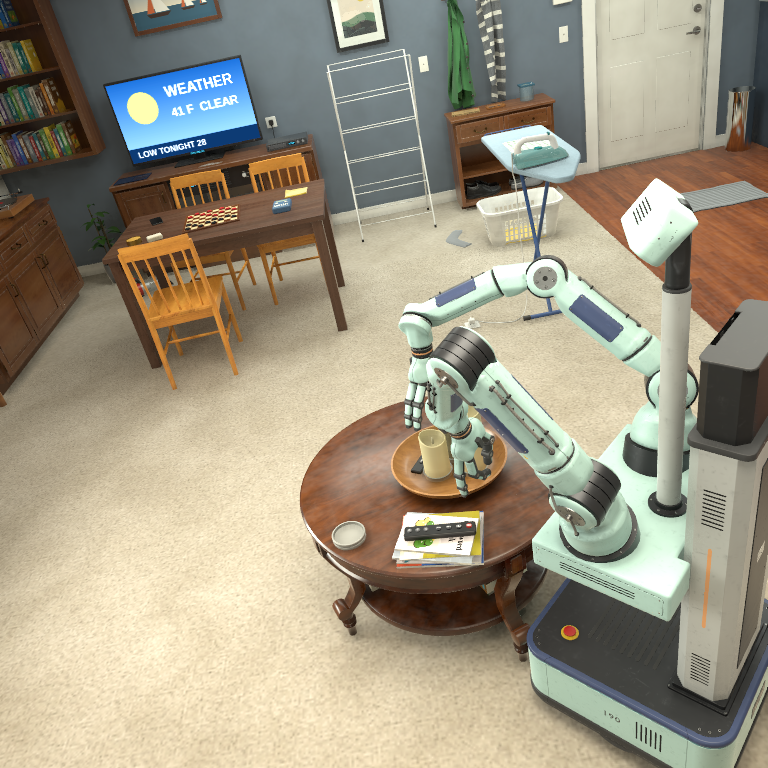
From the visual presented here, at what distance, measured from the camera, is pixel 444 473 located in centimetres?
212.4

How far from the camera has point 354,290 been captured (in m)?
4.809

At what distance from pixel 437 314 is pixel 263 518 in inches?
59.40

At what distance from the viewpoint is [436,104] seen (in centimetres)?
567.4

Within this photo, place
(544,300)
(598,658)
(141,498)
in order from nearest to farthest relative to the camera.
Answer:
1. (598,658)
2. (141,498)
3. (544,300)

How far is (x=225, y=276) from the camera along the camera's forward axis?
552.9 centimetres

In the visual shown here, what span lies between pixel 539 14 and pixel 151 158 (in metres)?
3.274

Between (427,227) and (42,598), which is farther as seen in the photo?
(427,227)

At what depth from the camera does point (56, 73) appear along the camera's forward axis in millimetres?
5351

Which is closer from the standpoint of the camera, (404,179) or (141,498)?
(141,498)

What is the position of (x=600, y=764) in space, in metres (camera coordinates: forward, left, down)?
(1.828, -0.574, 1.008)

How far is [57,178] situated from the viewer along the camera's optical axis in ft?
18.896

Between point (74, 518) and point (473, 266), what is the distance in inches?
116.91

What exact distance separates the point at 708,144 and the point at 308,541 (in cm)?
523.8

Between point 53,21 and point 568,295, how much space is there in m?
5.119

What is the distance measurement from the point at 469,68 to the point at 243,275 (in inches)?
94.94

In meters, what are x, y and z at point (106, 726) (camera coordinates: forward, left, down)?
(2.205, 0.887, 1.095)

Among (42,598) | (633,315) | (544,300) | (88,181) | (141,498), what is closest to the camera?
(42,598)

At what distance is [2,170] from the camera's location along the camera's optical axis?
17.935 feet

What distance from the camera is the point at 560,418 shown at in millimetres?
3134

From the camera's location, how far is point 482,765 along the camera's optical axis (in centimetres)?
188.2

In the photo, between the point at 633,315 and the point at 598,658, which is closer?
the point at 598,658

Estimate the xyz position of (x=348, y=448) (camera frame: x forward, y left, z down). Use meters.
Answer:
(2.384, 0.123, 0.223)
